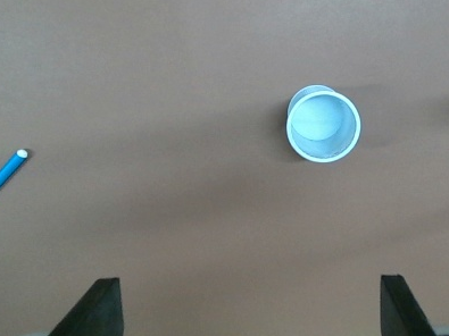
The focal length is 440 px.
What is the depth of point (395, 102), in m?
0.63
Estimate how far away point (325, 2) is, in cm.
60.6
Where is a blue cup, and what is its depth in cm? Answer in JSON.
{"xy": [324, 120], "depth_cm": 62.4}
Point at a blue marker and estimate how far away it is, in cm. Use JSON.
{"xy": [10, 167], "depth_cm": 64.0}
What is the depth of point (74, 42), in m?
0.62
